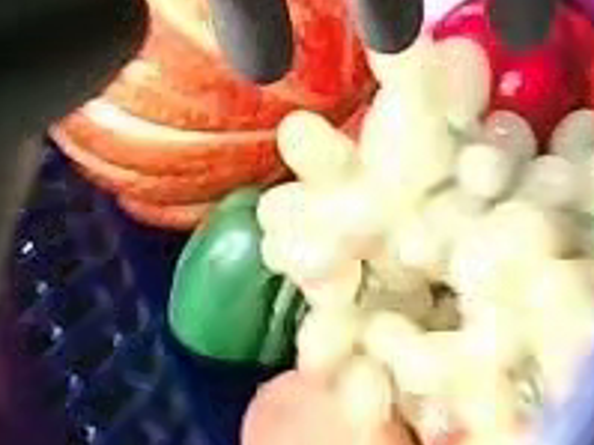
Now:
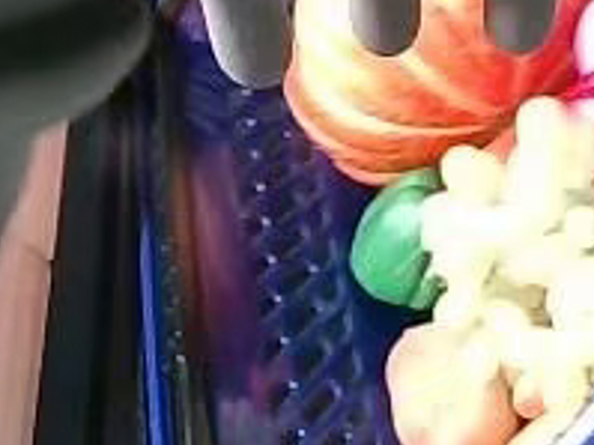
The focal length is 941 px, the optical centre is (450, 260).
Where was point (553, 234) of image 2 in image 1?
[445, 191]
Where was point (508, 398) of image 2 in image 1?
[412, 437]
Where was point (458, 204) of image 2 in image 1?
[311, 192]
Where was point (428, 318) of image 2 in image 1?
[287, 363]
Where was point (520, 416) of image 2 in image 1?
out of view
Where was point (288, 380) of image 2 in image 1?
out of view
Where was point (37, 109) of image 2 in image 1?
on the gripper
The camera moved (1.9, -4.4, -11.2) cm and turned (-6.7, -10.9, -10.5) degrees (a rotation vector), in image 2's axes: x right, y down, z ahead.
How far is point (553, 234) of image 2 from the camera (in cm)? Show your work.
Same point in image 1: (445, 191)
Lens distortion: small
With the camera's turn undone = (445, 191) rotated by (6.7, 10.9, 10.5) degrees = (650, 94)
Shift in y = 94 - 234 = -140 px
Pixels from centre = 94 - 260 = -166 px
Depth = (focal length * move down - pixels from centre * move ahead) / shift = (941 * (-4.4) - (-166) * (-11.2)) / (-140) = (-4140.4 - 1859.2) / (-140) = -5999.6 / (-140) = 42.9 cm
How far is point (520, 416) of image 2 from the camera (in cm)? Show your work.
Same point in image 1: out of view, so can't triangulate
Depth by eye ~ 49.3 cm
